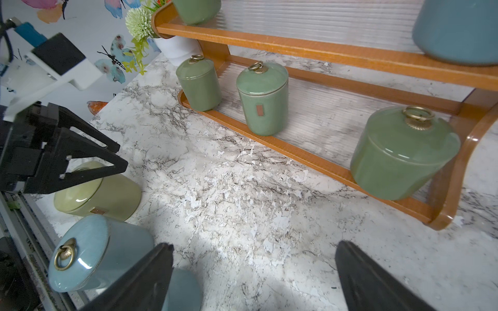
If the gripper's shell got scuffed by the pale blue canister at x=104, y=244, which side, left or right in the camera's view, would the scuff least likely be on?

right

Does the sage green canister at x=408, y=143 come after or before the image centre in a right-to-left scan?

before

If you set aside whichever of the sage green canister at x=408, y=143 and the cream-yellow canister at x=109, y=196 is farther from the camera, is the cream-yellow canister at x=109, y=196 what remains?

no

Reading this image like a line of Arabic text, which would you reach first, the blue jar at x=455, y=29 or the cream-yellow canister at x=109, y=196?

the blue jar

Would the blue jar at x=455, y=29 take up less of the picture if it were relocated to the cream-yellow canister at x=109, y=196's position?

yes

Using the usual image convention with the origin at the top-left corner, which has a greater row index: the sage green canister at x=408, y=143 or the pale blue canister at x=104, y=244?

the pale blue canister

